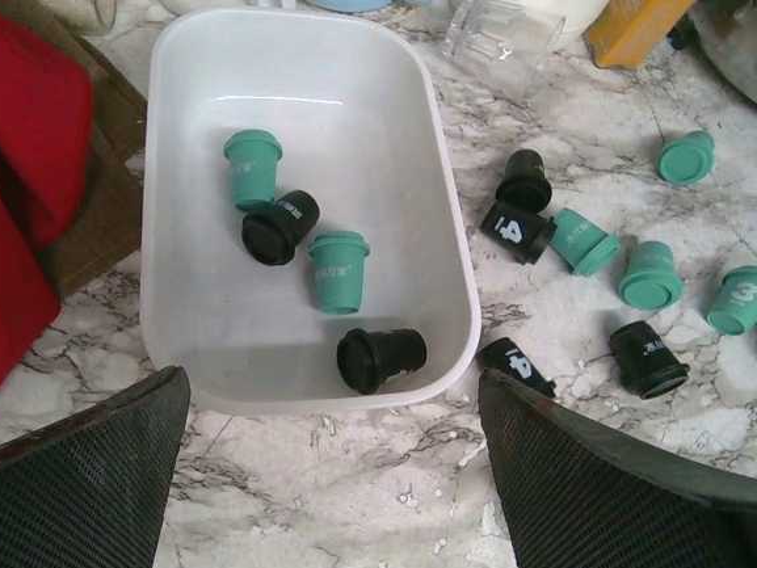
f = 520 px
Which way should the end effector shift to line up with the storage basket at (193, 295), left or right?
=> Left.
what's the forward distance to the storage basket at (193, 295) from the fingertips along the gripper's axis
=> Approx. 11.8 centimeters.
